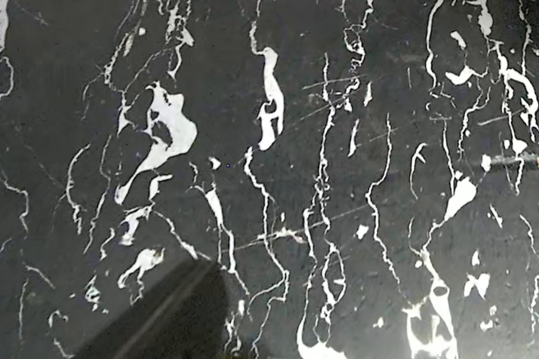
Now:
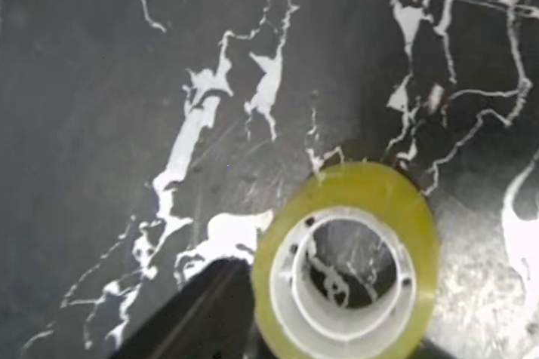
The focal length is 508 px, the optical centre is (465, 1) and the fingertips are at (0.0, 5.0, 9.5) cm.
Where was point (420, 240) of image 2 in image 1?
out of view
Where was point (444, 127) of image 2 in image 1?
[251, 320]
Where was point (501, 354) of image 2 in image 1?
out of view
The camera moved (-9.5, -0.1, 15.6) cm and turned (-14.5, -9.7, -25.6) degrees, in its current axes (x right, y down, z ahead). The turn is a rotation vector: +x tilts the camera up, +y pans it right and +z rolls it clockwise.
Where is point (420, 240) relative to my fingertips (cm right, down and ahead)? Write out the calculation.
In image 1: out of view, so can't triangulate
Estimated depth ≈ 12.8 cm
Right of the camera ≈ -1.1 cm
Down from the camera ≈ 5.7 cm
From the fingertips = (right, down, depth) − fingertips = (-1.1, 5.7, 12.8) − (0.0, 5.0, 9.5) = (-1.1, 0.7, 3.3) cm
If I closed now, would that point be between the fingertips? no
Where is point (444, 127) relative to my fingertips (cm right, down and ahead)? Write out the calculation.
In image 1: (251, 320)
Lens distortion: small
With the camera's turn undone = (251, 320) rotated by (14.5, 9.7, 25.6) degrees = (287, 68)
Shift in x = 287 − 444 = -157 px
Pixels from centre = 287 − 465 = -178 px
Depth = (focal length × move right − pixels from centre × move ahead) / shift = (508 × (-9.5) − (-178) × 15.6) / (-157) = (-4826 − (-2776.8)) / (-157) = -2049.2 / (-157) = 13.1 cm
Right of the camera ≈ -0.6 cm
Down from the camera ≈ 3.0 cm
From the fingertips = (right, down, depth) − fingertips = (-0.6, 3.0, 13.1) − (0.0, 5.0, 9.5) = (-0.6, -2.0, 3.6) cm
If I closed now, would that point be between the fingertips? no
